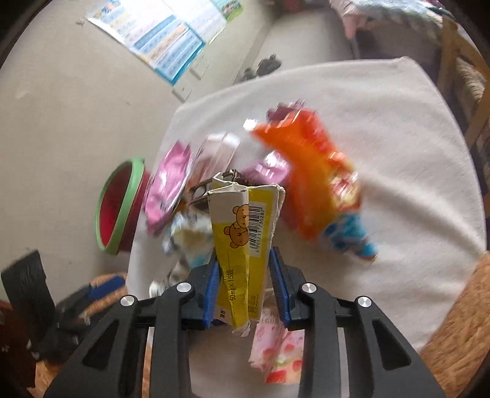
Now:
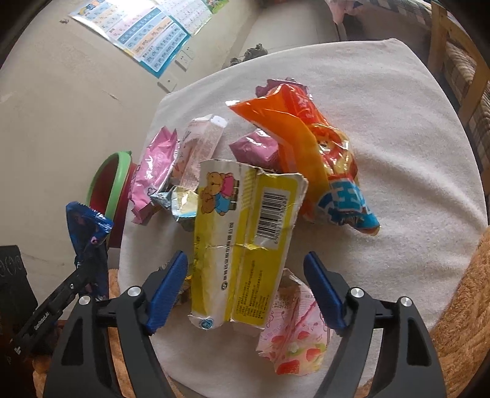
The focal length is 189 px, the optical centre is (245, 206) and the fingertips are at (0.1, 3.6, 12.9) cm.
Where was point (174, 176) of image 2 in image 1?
[186, 191]
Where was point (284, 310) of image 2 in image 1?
[274, 326]
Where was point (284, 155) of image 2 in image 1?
[295, 183]
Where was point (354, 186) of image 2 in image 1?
[358, 217]
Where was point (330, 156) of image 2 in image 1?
[339, 188]
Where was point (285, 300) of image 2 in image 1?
[275, 317]
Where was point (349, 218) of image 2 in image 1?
[351, 247]
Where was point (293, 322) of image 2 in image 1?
[281, 336]
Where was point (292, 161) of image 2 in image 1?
[304, 190]
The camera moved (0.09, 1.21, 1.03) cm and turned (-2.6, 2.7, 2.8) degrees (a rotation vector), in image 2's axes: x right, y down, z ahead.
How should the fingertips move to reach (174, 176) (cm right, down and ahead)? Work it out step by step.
In image 1: (186, 191)
Lens distortion: small
Corrected for the turn = (186, 191) rotated by (2.6, -2.7, -2.8) degrees = (175, 185)
Shift in y = 185 − 176 = 9 px, too small to triangulate
Depth by eye ≈ 22.0 cm
Right of the camera ≈ -8.8 cm
Down from the camera ≈ -3.8 cm
Offset = (right, down, depth) − fingertips = (-8.8, -3.8, 22.0) − (0.1, 3.6, 12.9) = (-8.9, -7.4, 9.1) cm
If I closed now, would that point be between the fingertips? no
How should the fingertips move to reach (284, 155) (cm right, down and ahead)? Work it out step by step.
In image 1: (295, 183)
Lens distortion: too large to triangulate
Depth by eye ≈ 13.2 cm
Right of the camera ≈ 2.8 cm
Down from the camera ≈ -3.7 cm
Offset = (right, down, depth) − fingertips = (2.8, -3.7, 13.2) − (0.1, 3.6, 12.9) = (2.7, -7.3, 0.3) cm
If I closed now, would that point be between the fingertips? no
